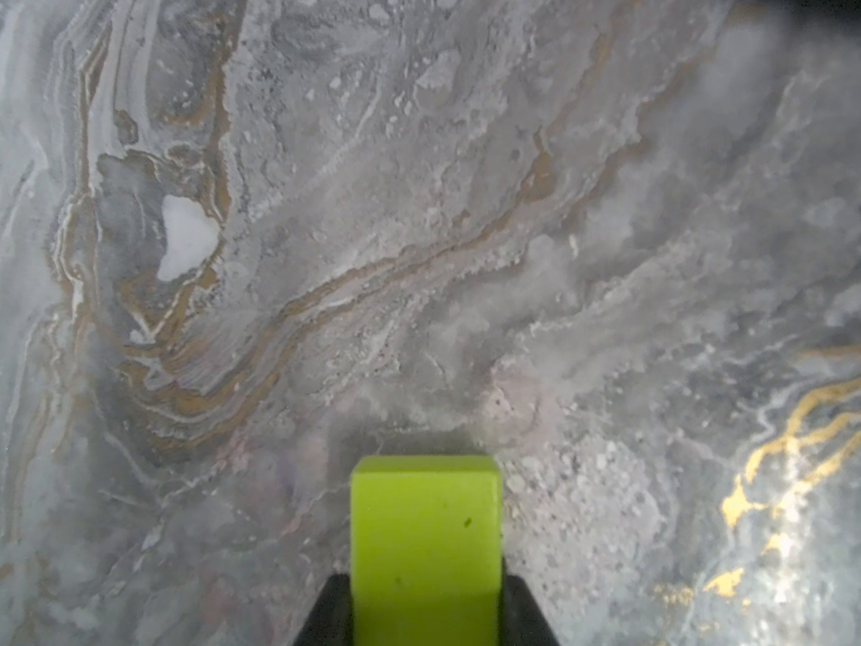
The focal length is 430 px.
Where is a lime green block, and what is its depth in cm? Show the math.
Position in the image: (424, 503)
Endpoints: (354, 611), (498, 610)
Size in the image = √((498 − 354)² + (611 − 610)²) = 144 px
True size ≈ 2.7 cm
Distance = focal length × true size ÷ size in the image = 430 × 2.7 ÷ 144 = 8.1 cm
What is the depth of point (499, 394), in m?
0.095
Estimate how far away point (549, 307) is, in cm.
9.4
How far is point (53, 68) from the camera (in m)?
0.115
